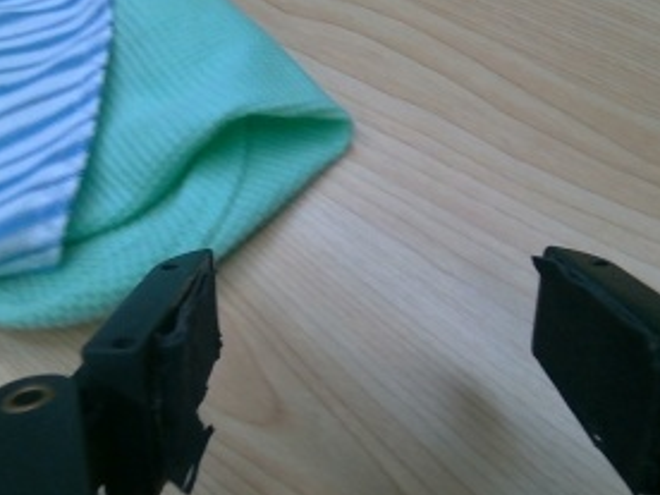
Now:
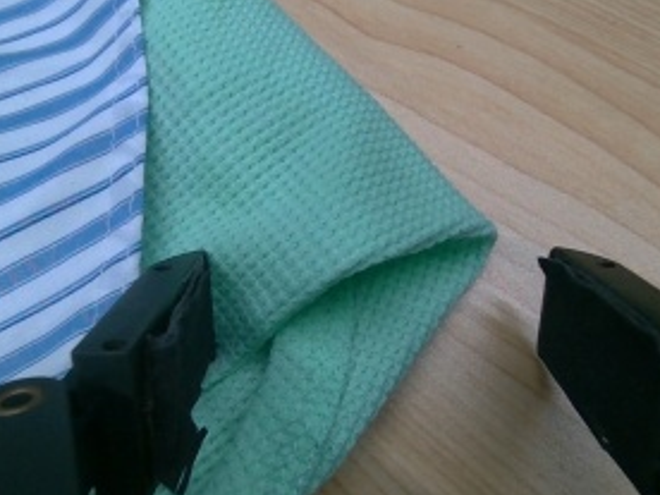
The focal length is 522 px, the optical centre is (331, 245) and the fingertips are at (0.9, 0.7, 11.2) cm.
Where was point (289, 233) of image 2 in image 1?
[198, 105]
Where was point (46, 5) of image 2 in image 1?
out of view
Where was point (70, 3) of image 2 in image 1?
out of view
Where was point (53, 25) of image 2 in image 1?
out of view
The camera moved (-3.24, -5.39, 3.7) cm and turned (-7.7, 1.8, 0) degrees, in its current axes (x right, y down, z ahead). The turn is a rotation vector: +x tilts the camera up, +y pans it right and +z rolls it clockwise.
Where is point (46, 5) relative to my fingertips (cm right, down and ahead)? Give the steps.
Same point in image 1: out of view, so can't triangulate
Depth ≈ 12.0 cm
Right of the camera = (x - centre x) × depth / focal length = (46 - 331) × 12.0 / 522 = -6.6 cm
Down from the camera = (y - centre y) × depth / focal length = (5 - 245) × 12.0 / 522 = -5.5 cm
Offset = (right, down, depth) - fingertips = (-6.6, -5.5, 12.0) - (0.9, 0.7, 11.2) = (-7.5, -6.2, 0.8) cm
Between the fingers? no
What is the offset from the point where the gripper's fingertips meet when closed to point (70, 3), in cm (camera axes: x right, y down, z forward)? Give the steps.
Same point in image 1: out of view, so can't triangulate
Depth ≈ 11.8 cm
Right of the camera = (x - centre x) × depth / focal length = (70 - 331) × 11.8 / 522 = -5.9 cm
Down from the camera = (y - centre y) × depth / focal length = (3 - 245) × 11.8 / 522 = -5.5 cm
Offset = (right, down, depth) - fingertips = (-5.9, -5.5, 11.8) - (0.9, 0.7, 11.2) = (-6.8, -6.2, 0.6) cm
Between the fingers? no
